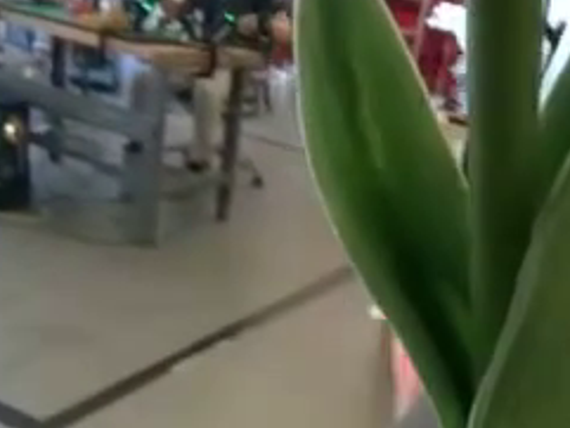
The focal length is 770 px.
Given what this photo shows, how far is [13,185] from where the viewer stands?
3598 mm

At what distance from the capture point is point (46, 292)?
287.9 cm

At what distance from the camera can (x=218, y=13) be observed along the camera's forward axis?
351.8 centimetres

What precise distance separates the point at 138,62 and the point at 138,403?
1.695 m

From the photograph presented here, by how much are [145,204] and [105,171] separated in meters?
0.333

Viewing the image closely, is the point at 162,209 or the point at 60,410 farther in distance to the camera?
the point at 162,209

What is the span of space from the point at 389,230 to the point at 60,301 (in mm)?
2877

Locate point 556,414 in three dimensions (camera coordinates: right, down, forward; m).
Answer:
(0.025, 0.018, 0.067)

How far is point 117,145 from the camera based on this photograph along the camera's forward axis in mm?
3653

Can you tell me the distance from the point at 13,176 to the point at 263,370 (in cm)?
166.4

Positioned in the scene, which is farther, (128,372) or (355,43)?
(128,372)

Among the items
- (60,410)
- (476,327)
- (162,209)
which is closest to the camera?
(476,327)

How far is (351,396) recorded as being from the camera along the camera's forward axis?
239.4cm

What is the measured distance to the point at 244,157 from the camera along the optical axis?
4.882 m

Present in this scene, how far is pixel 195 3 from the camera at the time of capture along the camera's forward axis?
3530 mm

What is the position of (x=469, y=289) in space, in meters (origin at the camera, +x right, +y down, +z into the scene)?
(0.019, 0.008, 0.075)

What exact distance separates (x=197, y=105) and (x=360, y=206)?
3.639 meters

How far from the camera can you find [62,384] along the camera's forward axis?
2.300 meters

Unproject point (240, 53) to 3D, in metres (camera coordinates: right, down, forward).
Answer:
(-0.180, -0.713, 3.606)

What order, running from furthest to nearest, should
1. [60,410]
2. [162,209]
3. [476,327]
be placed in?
[162,209] > [60,410] > [476,327]

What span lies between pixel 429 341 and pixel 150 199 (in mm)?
3446

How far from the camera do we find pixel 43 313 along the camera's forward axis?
2.715 m

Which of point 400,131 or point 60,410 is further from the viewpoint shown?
point 60,410
